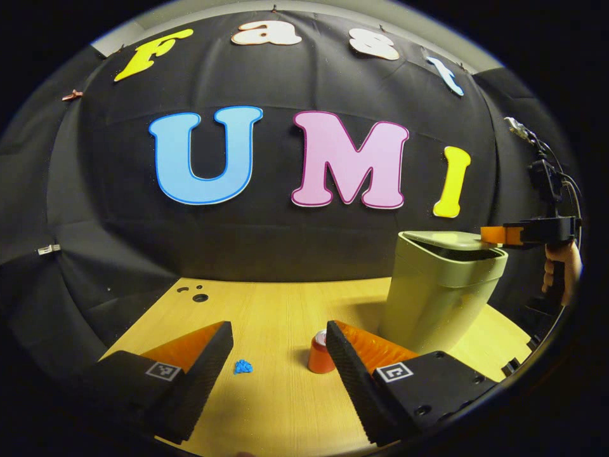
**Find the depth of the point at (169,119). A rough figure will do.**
0.43 metres

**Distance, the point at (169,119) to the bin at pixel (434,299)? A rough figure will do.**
0.80 metres

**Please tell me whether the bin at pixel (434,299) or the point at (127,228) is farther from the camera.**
the point at (127,228)

